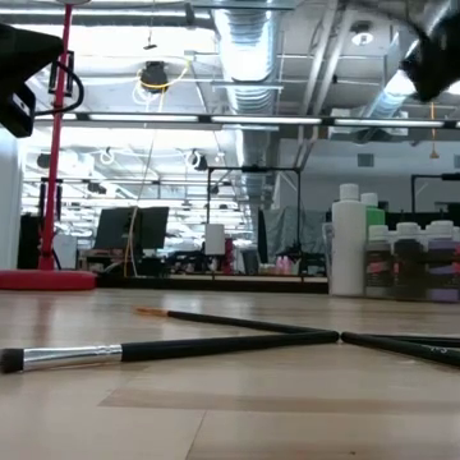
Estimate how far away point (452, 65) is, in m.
0.304
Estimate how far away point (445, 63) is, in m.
0.306
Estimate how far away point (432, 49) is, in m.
0.292
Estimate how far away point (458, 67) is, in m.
0.310
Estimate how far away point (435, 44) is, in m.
0.291
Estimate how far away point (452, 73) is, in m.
0.320
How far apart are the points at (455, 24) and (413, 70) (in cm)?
3.9
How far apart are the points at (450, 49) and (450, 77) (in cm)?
4.5
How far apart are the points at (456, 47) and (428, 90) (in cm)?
5.1
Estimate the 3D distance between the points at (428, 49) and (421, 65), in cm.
1.5
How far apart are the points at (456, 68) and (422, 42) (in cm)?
3.8
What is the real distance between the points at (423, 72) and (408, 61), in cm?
1.5
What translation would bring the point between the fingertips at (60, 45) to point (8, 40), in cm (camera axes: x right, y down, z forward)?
-3.8, 0.2, -1.3
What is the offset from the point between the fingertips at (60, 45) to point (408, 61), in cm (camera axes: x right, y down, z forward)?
28.3, 3.6, -5.5
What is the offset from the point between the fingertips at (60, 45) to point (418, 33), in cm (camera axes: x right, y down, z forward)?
28.5, 2.2, -6.7
